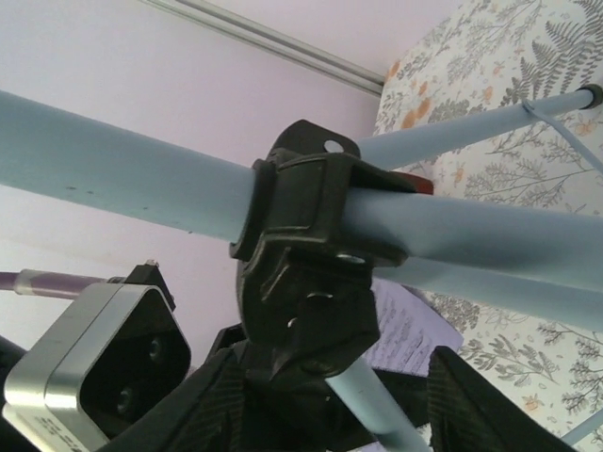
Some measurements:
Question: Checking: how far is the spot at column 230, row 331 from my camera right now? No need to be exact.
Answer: 0.20 m

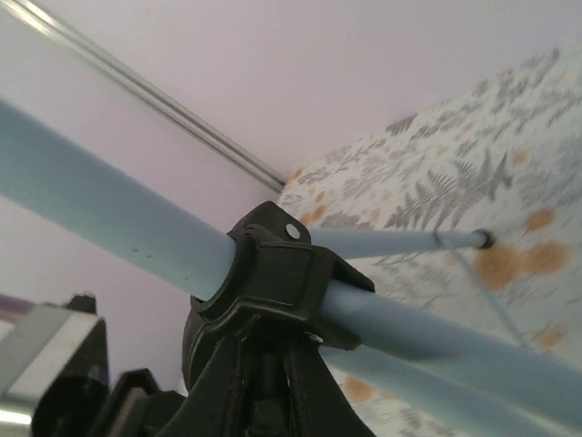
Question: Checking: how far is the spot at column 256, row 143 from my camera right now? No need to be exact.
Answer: 0.79 m

